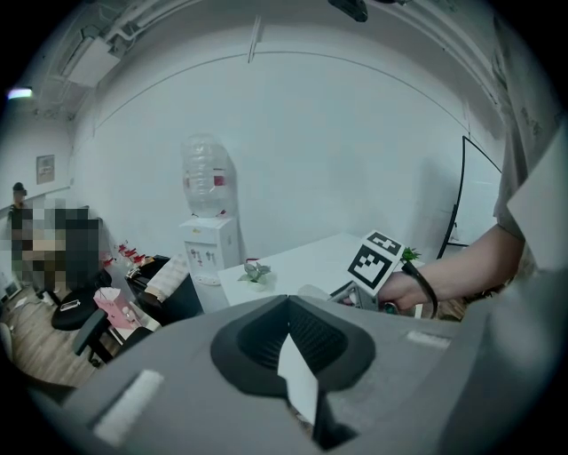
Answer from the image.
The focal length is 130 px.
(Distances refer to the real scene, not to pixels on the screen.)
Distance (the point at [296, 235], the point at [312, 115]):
33.7 in
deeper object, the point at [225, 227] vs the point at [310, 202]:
the point at [310, 202]
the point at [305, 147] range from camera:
31.7 in
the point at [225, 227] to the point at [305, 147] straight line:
28.6 in
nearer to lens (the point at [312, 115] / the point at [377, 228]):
the point at [312, 115]
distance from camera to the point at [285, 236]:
39.7 in
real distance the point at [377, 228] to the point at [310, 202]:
24.0 in
